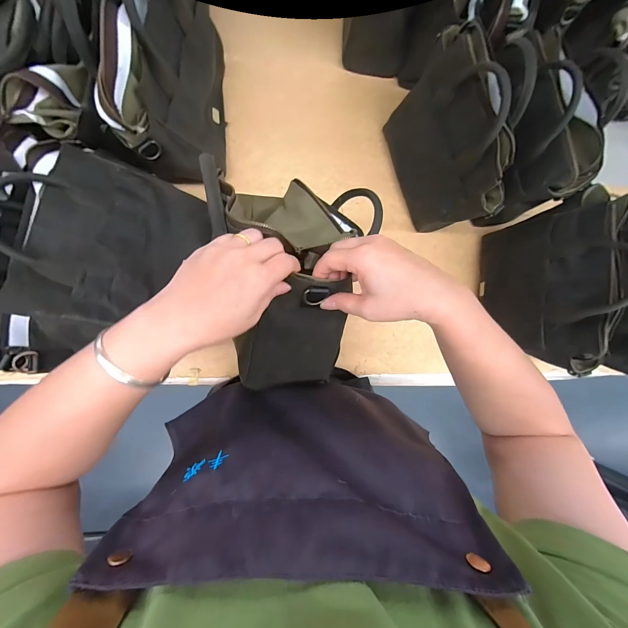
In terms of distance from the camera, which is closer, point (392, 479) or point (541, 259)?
point (392, 479)

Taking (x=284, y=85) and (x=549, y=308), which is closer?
(x=549, y=308)

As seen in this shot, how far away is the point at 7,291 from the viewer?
34.5 cm

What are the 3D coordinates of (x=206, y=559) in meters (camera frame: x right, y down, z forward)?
(-0.060, 0.136, 0.160)

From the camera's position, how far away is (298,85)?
0.61 meters

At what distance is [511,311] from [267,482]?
50.9 centimetres

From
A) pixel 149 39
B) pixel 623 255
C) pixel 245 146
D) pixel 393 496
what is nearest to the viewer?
pixel 393 496

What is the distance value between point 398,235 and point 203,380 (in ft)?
1.57

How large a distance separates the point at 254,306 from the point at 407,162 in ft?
1.59

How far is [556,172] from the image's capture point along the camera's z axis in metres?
0.45

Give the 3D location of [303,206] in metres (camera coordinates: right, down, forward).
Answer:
(-0.015, -0.160, 0.428)

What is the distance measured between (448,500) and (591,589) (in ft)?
0.25

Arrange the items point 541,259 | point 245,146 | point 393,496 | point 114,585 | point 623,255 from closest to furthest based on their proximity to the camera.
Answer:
1. point 114,585
2. point 393,496
3. point 623,255
4. point 541,259
5. point 245,146

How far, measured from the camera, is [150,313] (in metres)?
0.21

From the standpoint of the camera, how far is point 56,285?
1.198ft

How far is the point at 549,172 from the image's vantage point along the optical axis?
1.479 ft

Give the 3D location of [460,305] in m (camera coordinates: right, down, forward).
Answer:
(0.121, -0.007, 0.237)

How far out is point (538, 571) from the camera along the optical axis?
6.76 inches

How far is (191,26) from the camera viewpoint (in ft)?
1.41

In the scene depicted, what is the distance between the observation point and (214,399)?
1.198 feet

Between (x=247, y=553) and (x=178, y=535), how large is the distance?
0.163 feet

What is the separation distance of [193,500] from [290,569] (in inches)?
3.45

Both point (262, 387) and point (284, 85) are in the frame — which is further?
point (284, 85)
